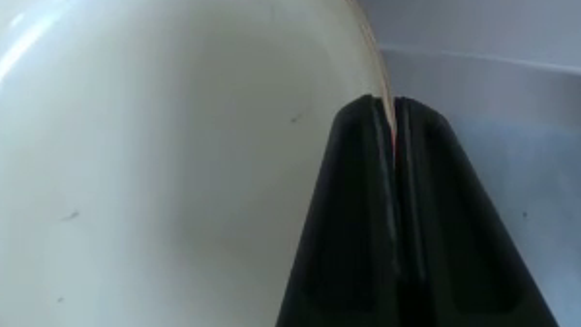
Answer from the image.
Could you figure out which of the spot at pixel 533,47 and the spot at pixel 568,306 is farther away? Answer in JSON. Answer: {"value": "spot at pixel 568,306"}
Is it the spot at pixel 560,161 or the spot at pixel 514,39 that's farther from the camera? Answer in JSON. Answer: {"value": "spot at pixel 560,161"}
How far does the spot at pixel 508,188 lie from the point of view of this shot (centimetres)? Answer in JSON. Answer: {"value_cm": 88.6}
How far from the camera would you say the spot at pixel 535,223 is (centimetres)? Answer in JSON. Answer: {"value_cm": 87.3}
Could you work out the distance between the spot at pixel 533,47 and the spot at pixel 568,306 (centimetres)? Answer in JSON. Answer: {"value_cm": 48.3}
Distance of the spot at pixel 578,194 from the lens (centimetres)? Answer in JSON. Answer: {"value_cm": 85.3}
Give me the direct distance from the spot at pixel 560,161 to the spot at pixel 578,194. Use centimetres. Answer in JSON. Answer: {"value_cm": 5.1}
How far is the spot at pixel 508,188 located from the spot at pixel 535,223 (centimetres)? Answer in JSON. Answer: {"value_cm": 6.1}
